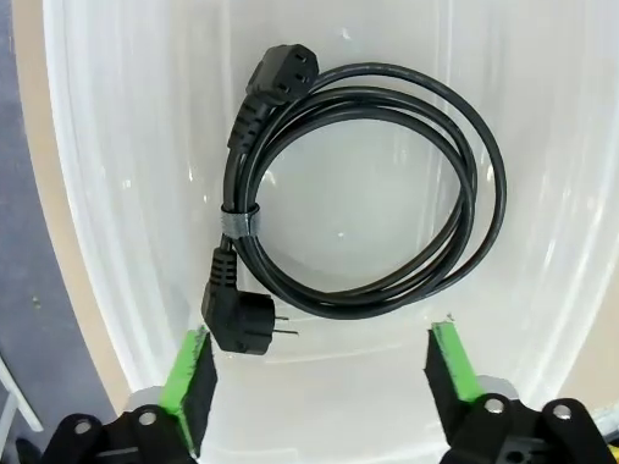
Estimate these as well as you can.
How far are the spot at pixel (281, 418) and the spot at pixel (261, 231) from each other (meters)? Around 0.19 m.
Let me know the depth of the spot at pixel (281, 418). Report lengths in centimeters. Around 35 cm.
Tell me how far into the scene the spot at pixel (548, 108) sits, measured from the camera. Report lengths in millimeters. Around 232 mm.
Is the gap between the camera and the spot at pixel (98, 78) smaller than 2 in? No.
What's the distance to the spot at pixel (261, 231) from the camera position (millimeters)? Around 250 mm.
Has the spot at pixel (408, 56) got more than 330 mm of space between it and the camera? No.
